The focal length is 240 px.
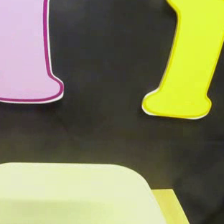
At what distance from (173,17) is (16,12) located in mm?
256

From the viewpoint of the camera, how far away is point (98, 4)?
13.07 inches

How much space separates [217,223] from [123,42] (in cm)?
70.8

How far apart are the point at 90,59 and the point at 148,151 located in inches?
10.67

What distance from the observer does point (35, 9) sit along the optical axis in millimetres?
315

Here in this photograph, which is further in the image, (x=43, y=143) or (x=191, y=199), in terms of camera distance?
(x=191, y=199)

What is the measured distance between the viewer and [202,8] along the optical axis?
1.165 feet

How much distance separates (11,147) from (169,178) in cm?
42.2

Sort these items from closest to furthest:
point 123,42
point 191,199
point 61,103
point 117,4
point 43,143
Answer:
point 117,4, point 123,42, point 61,103, point 43,143, point 191,199

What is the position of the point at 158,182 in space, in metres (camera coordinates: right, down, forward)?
(0.139, 0.212, 0.607)

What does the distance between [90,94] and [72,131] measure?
9.7 centimetres

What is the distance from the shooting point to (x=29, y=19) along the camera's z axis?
0.321 meters

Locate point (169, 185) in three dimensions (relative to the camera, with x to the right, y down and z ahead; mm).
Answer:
(176, 225, 622)

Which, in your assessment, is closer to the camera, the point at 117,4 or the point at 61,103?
the point at 117,4

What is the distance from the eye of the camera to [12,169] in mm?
245

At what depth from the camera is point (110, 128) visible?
0.463 metres

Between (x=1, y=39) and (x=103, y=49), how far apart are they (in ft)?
0.546

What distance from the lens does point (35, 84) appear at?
381 mm

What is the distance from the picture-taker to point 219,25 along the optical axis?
0.375 m

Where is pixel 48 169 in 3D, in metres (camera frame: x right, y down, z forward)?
(-0.073, 0.077, 0.258)

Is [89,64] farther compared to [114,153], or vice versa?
[114,153]

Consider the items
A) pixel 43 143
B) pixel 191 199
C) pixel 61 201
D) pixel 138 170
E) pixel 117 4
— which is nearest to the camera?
pixel 61 201

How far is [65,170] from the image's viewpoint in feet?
0.858
